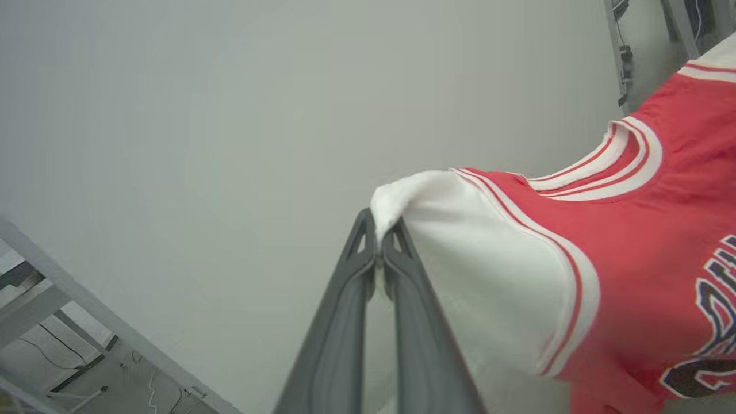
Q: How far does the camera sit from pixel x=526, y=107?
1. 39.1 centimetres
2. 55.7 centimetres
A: 2
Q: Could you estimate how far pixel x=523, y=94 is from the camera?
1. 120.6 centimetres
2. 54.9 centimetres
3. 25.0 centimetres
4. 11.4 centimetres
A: 2
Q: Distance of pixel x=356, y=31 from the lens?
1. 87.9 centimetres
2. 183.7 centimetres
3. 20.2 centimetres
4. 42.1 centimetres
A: 4
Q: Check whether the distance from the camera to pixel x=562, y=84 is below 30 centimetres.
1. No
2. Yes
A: 1
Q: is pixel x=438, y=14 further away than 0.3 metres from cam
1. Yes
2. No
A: 1
